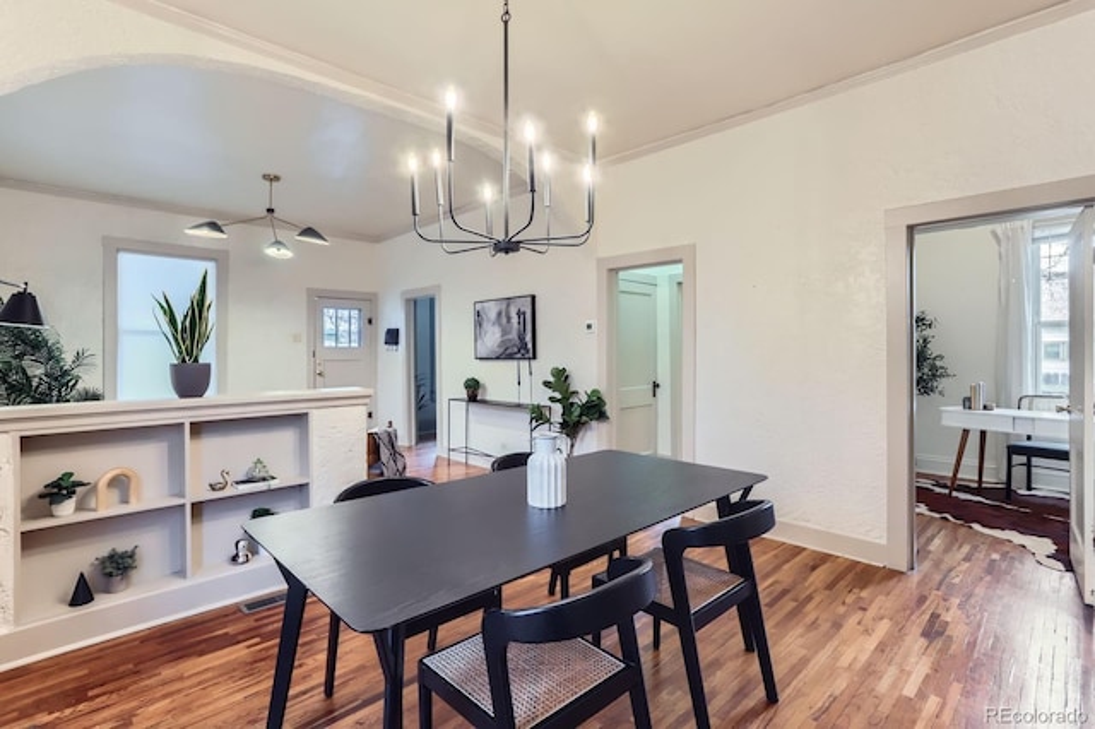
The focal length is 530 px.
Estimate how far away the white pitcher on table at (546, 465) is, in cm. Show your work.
Opposite edges: (547, 430), (547, 509)
Physical size ≈ 26.0 cm
Apparent size = 509 - 430 = 79 px
Depth = focal length · physical size / apparent size = 530 · 26.0 / 79 = 174.4 cm
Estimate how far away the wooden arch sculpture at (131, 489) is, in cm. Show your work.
Opposite edges: (95, 490), (140, 490)
Physical size ≈ 20.0 cm
Apparent size = 140 - 95 = 45 px
Depth = focal length · physical size / apparent size = 530 · 20.0 / 45 = 235.6 cm
